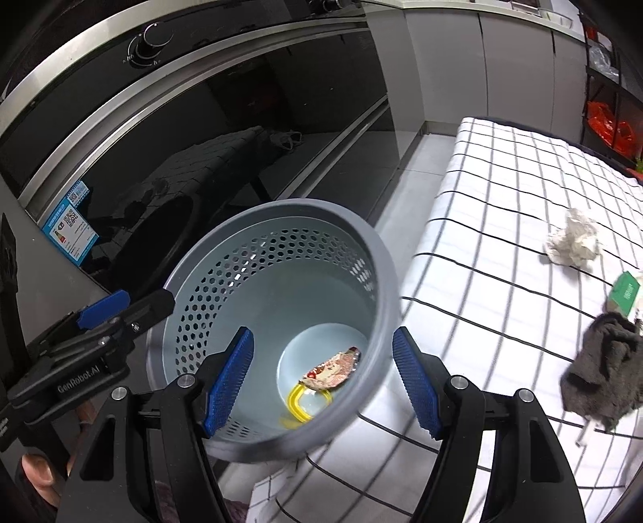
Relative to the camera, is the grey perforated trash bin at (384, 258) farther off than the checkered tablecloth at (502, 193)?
Nope
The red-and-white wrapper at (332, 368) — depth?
386 mm
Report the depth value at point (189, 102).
226 mm
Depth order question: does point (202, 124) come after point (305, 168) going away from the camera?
Nope
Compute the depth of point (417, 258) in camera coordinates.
204 mm
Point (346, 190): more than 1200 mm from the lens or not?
Nope
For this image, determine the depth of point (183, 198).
275 mm
